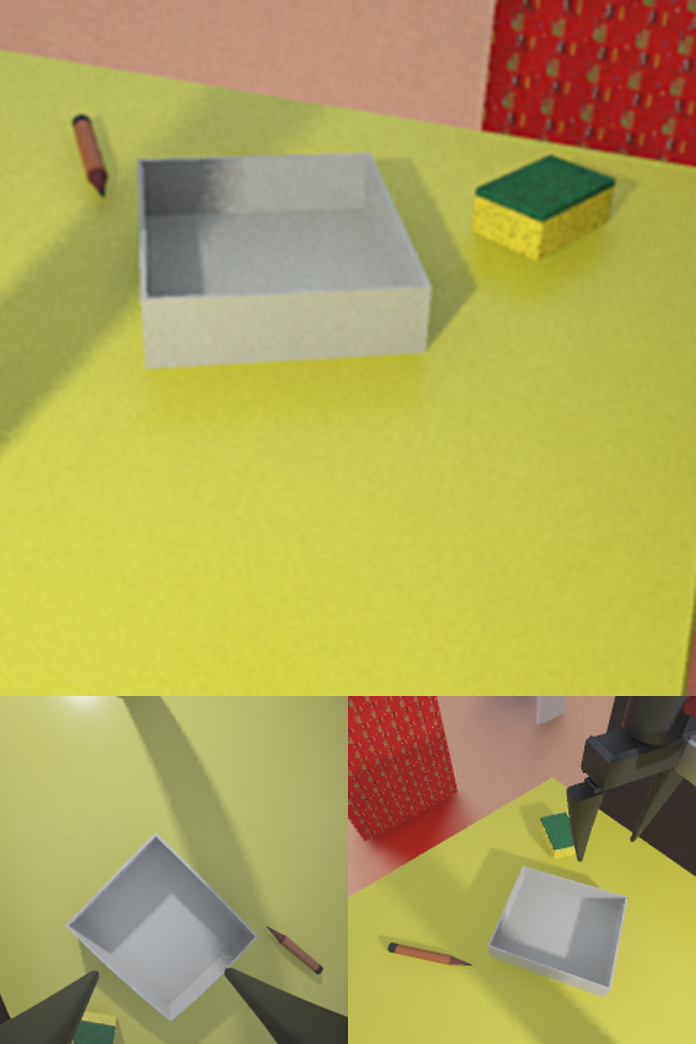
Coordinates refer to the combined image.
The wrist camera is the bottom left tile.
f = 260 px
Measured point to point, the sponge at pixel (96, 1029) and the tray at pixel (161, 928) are 18 cm apart.
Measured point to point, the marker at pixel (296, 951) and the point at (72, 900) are 36 cm apart.
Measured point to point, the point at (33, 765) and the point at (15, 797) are 6 cm apart.
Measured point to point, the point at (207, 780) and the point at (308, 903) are 26 cm apart.
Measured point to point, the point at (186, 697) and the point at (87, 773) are 22 cm apart.
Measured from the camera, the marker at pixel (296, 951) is 38 cm away.
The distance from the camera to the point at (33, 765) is 36 cm.
